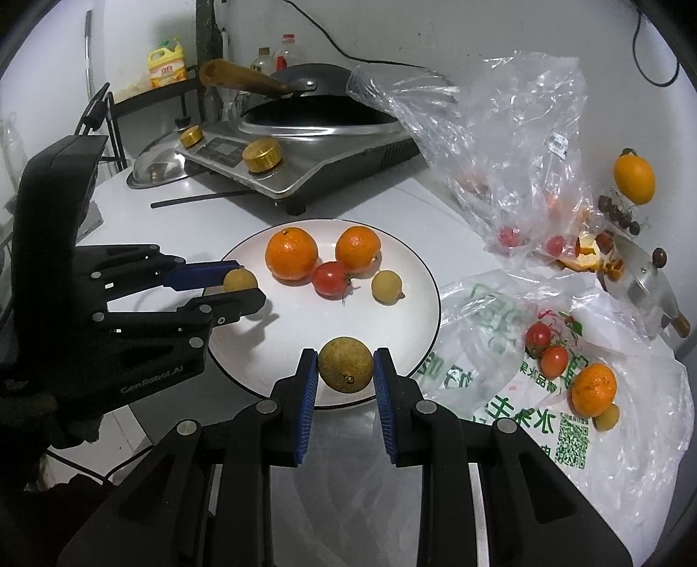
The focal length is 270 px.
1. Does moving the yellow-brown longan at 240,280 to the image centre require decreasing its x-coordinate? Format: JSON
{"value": "no"}
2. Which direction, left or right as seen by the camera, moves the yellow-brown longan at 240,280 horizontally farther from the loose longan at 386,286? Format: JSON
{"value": "left"}
